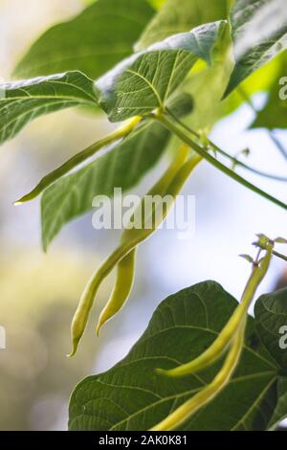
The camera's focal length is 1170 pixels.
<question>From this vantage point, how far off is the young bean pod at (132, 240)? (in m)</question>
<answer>0.56</answer>
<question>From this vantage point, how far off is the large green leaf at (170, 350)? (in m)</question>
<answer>0.61</answer>
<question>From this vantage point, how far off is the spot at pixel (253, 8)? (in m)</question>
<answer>0.53</answer>
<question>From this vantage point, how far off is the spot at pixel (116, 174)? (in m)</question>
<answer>0.76</answer>
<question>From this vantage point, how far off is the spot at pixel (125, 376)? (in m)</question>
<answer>0.61</answer>
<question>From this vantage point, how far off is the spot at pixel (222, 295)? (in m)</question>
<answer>0.61</answer>
